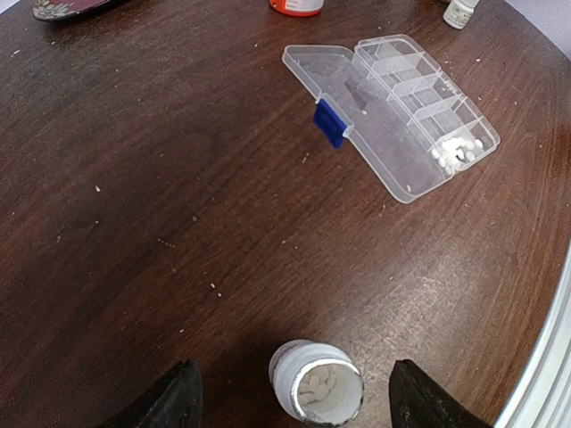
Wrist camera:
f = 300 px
(1) Using the camera axes x right, y down, z forward, what are the x, y, z coordinates of the white bottle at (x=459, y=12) in centimetres?
Solution: (19.5, -24.8, 25.7)
(2) What is the vector from the point where the gripper's fingertips close together to the blue latch? Camera axes: x right, y down, z forward. Unit: centimetres.
Solution: (1.7, -11.3, 7.1)
